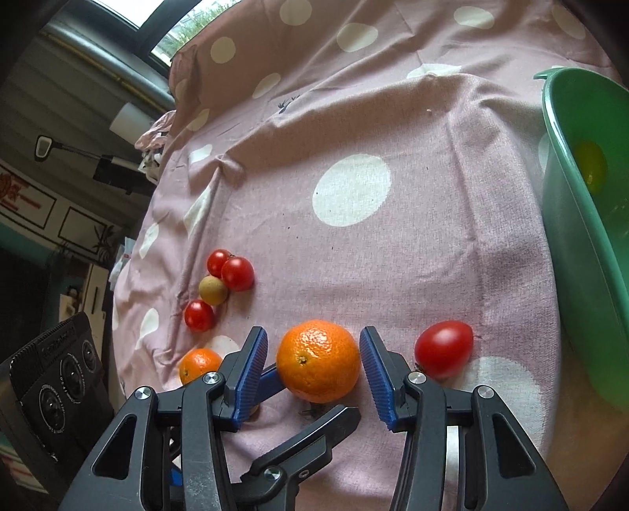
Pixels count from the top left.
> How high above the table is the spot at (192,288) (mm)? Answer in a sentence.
The spot at (192,288) is 23 millimetres above the table.
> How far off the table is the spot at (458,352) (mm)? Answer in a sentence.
Measured up from the table, the spot at (458,352) is at 21 millimetres.
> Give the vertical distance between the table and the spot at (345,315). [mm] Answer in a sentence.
The spot at (345,315) is 0 millimetres above the table.
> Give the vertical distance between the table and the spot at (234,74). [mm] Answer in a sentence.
Relative to the table, the height of the spot at (234,74) is 66 millimetres.
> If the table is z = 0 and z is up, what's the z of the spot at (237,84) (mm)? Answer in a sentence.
The spot at (237,84) is 46 millimetres above the table.
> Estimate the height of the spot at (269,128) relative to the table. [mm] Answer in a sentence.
Relative to the table, the height of the spot at (269,128) is 35 millimetres.
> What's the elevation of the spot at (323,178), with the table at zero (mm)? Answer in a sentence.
Relative to the table, the height of the spot at (323,178) is 0 millimetres.
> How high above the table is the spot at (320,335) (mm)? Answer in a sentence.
The spot at (320,335) is 35 millimetres above the table.
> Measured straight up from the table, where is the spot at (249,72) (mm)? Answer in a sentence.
Relative to the table, the height of the spot at (249,72) is 51 millimetres.
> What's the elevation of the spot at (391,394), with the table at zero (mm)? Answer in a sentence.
Relative to the table, the height of the spot at (391,394) is 56 millimetres.
